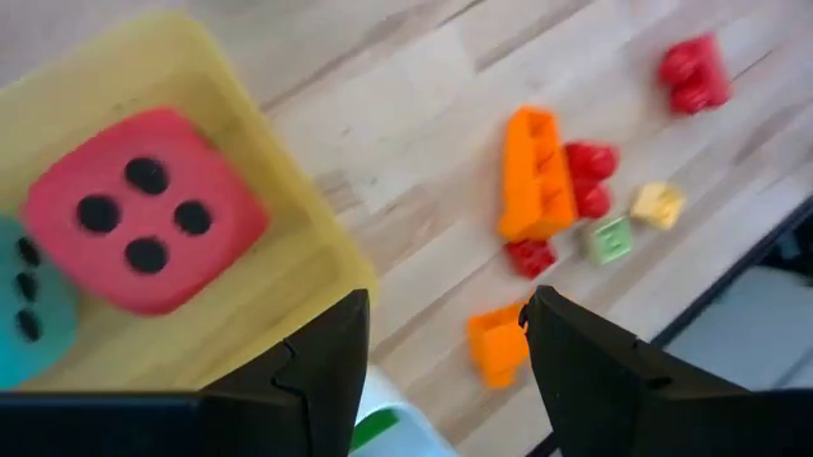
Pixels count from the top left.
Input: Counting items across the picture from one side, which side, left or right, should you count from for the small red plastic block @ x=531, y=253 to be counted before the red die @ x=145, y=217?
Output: right
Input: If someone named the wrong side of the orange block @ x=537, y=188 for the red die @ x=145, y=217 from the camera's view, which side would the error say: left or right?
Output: right
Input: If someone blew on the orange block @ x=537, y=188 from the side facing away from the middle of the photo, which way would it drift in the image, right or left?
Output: left
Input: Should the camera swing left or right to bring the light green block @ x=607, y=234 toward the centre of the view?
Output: right
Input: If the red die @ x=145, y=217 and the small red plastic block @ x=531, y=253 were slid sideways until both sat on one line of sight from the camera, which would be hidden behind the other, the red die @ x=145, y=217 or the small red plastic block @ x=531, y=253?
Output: the small red plastic block
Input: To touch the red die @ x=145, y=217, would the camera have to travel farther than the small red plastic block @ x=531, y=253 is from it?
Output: no
